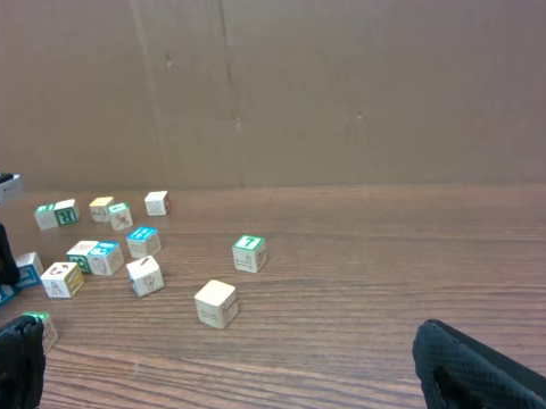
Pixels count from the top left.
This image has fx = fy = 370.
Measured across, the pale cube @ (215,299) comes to 0.05 metres.
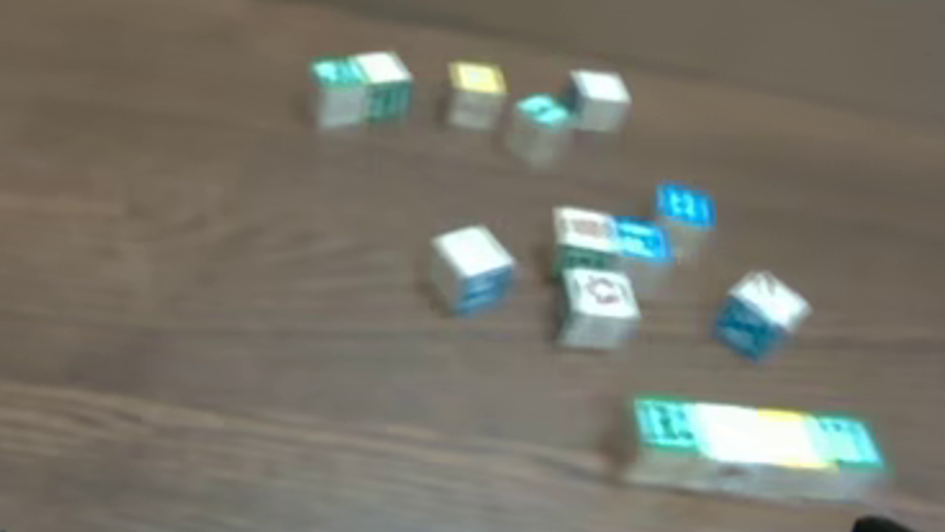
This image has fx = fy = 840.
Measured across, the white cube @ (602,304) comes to 0.04 metres.
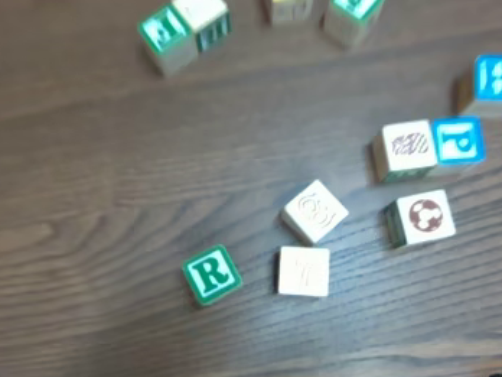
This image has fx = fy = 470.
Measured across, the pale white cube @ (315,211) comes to 0.03 metres.
